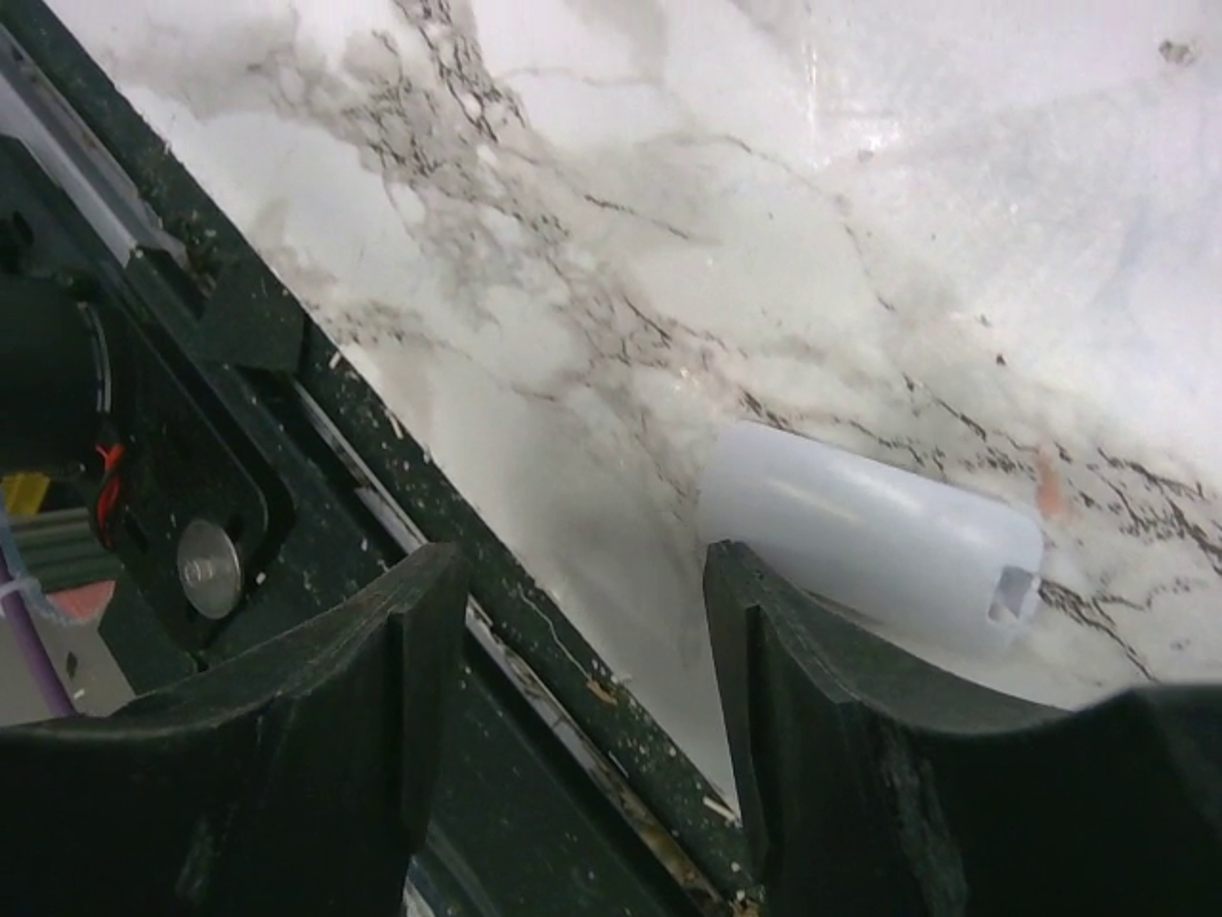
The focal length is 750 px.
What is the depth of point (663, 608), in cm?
16.1
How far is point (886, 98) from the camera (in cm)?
13.0
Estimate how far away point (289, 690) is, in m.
0.08
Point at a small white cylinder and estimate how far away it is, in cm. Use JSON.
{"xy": [930, 558], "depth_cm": 13.0}
